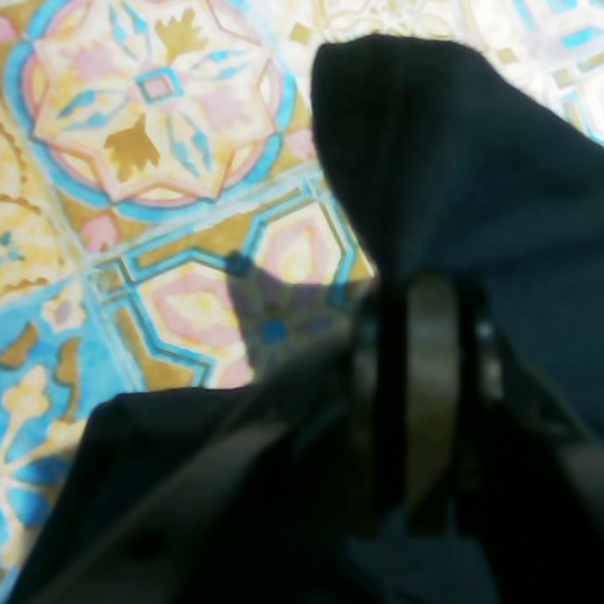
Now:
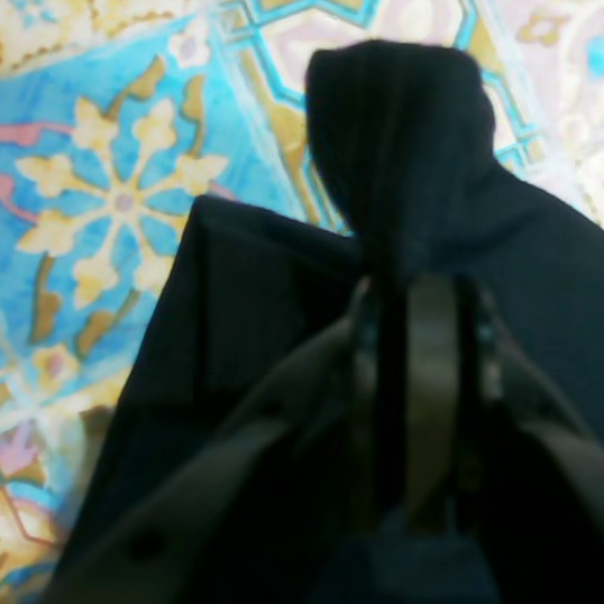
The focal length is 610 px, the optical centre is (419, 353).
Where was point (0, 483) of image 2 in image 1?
out of view
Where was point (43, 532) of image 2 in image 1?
out of view
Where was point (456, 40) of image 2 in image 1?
[335, 280]
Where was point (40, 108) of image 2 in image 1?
out of view
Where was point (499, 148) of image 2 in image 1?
hidden
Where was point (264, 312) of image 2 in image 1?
hidden
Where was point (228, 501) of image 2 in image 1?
on the gripper
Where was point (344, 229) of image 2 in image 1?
hidden
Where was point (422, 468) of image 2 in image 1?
on the gripper
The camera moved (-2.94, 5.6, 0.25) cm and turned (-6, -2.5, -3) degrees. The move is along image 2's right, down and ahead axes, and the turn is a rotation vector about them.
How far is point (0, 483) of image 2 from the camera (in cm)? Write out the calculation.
Same point in image 1: out of view, so can't triangulate
Estimated depth: about 17.4 cm
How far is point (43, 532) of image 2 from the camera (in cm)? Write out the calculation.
Same point in image 1: out of view, so can't triangulate
Estimated depth: about 17.6 cm
